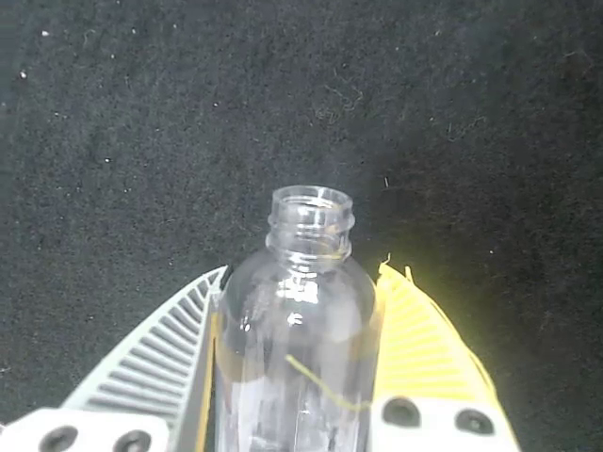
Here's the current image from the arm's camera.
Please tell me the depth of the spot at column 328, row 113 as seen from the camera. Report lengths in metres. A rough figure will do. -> 0.14 m.
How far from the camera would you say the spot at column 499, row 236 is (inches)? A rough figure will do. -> 6 in.
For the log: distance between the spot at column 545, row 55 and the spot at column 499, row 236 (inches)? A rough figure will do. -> 2 in.
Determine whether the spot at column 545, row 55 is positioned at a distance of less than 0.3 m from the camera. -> Yes.
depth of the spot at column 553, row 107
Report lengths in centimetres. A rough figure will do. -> 13 cm.
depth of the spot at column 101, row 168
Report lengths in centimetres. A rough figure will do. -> 16 cm.
